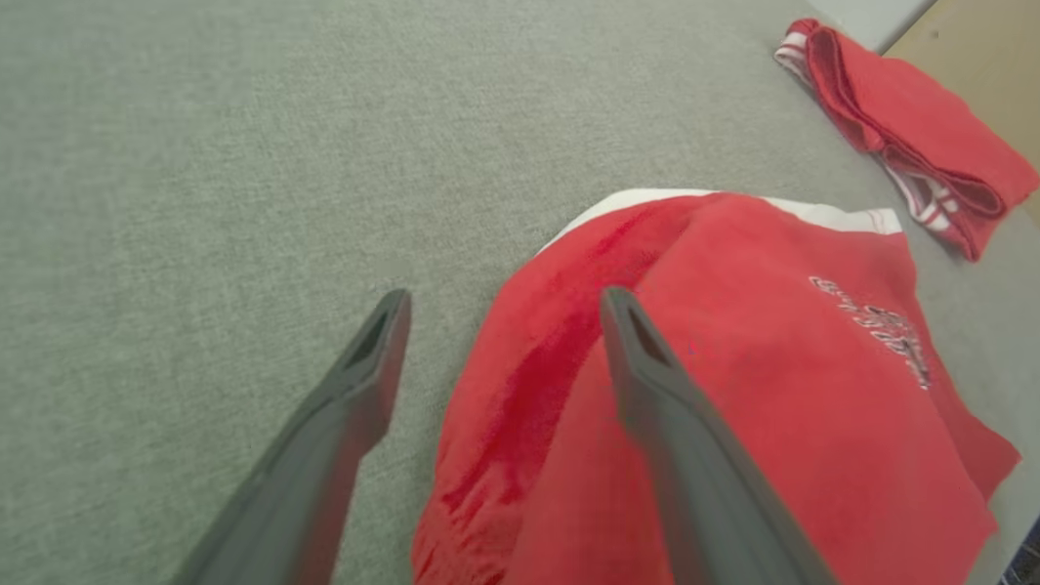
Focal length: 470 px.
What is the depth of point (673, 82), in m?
0.260
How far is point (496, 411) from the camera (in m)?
0.129
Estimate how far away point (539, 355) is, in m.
0.135
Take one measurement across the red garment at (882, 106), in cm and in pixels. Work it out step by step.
True size ≈ 17.7 cm
Endpoints: (794, 23), (1001, 218)
Apparent size = √((1001 − 794)² + (218 − 23)²) = 284 px
